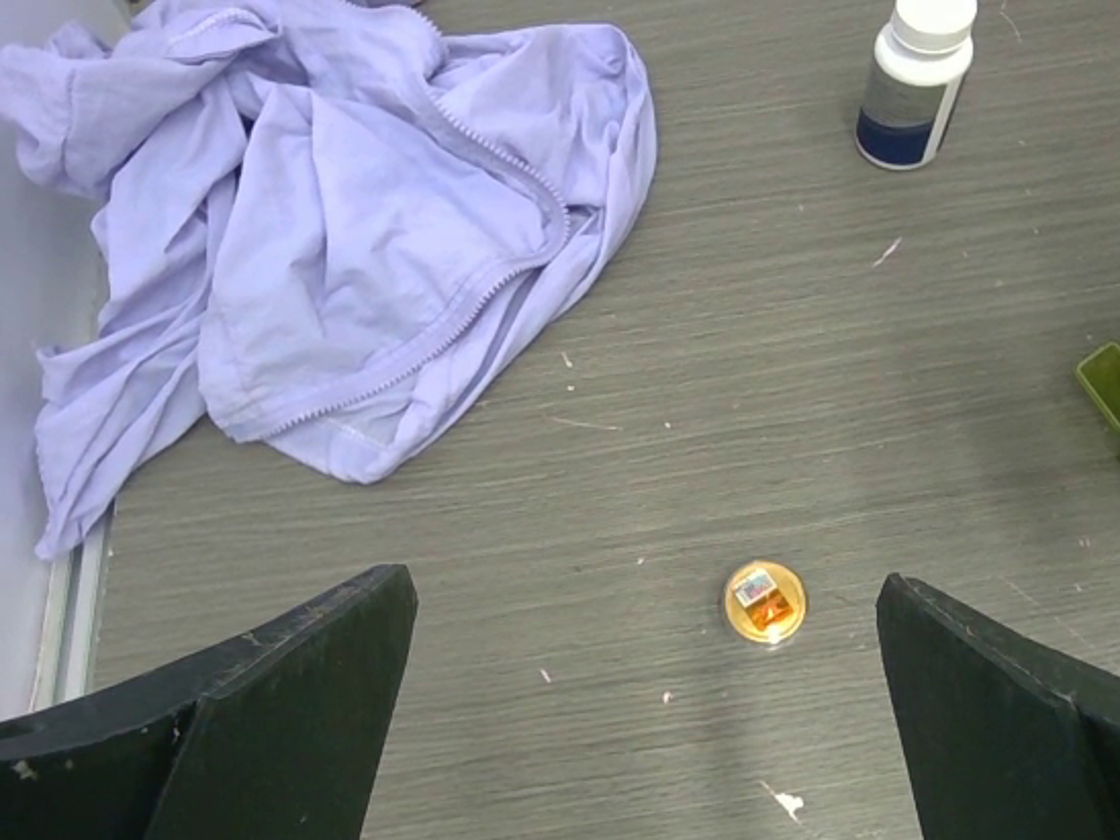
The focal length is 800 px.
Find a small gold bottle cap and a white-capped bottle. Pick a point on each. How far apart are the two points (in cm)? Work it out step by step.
Small gold bottle cap: at (765, 603), depth ≈ 35.9 cm
White-capped bottle: at (924, 45), depth ≈ 38.8 cm
Difference across the image ≈ 28.1 cm
Depth difference = 38.8 − 35.9 = 2.9 cm
Total distance = √(difference across the image² + depth difference²) = √(28.1² + 2.9²) = 28.2 cm
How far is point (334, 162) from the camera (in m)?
0.40
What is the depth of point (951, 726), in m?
0.11
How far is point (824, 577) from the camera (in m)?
0.38
